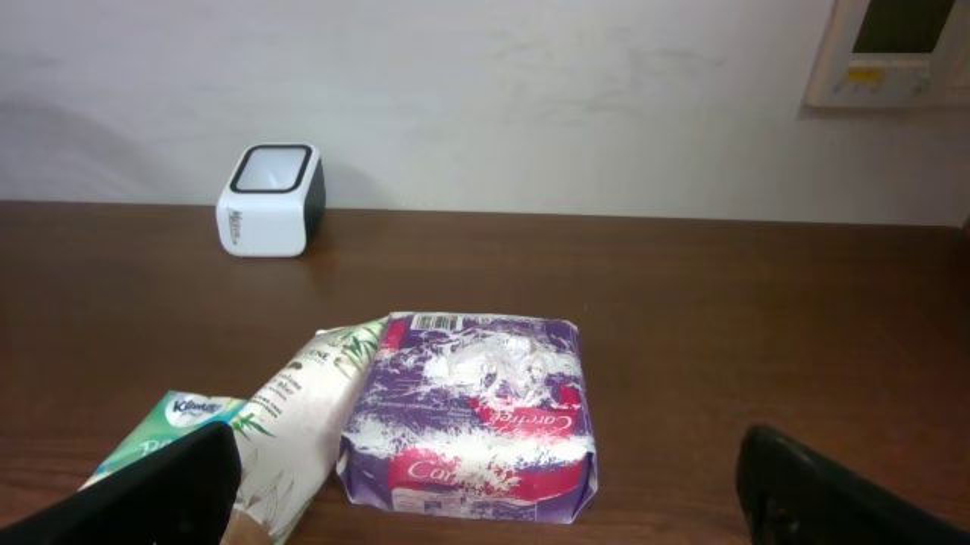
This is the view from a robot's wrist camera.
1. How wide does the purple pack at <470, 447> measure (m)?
0.121
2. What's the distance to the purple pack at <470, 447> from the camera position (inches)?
9.4
